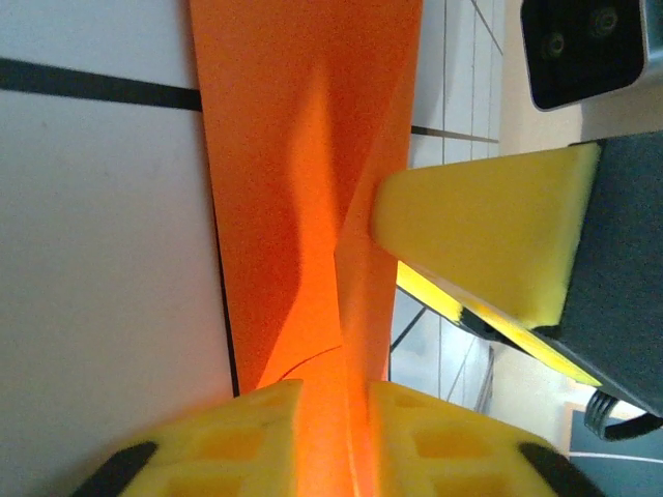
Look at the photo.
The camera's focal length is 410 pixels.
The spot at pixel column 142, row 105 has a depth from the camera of 6.9 cm.
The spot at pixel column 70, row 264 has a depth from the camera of 6.0 cm.
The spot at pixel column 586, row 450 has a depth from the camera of 58.9 cm.
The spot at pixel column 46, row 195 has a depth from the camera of 5.7 cm.
